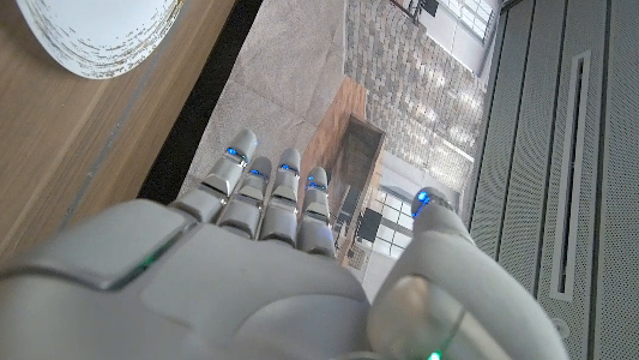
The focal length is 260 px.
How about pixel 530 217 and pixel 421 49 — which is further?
pixel 530 217

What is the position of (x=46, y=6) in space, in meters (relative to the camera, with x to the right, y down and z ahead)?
(-0.173, -0.101, 0.173)

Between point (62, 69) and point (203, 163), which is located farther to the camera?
point (203, 163)

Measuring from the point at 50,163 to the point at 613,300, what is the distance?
1581 mm

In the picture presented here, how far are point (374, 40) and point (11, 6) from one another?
2.498ft

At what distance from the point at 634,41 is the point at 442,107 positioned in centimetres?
122.9

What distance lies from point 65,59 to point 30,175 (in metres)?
0.110

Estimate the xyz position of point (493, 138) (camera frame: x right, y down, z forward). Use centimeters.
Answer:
(114.4, -25.1, 170.5)

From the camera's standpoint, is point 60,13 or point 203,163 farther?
point 203,163

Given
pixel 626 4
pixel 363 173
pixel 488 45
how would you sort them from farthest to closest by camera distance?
pixel 626 4, pixel 488 45, pixel 363 173

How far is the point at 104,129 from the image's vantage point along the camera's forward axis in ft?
1.053

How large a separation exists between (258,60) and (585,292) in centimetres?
145.2

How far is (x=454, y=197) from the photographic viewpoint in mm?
840

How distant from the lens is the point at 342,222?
27.03 inches

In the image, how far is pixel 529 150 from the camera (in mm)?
1468

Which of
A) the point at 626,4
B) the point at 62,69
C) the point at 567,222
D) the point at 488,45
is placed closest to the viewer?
the point at 62,69

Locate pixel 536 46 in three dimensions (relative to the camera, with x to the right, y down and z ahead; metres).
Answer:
(1.435, -0.817, 1.700)

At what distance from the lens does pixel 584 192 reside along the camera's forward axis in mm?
1165

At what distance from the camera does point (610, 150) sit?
113.5 centimetres

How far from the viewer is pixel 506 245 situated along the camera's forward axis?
1.374 meters

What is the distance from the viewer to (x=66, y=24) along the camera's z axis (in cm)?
19.6

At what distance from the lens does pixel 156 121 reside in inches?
18.99

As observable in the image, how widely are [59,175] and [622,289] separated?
5.206ft
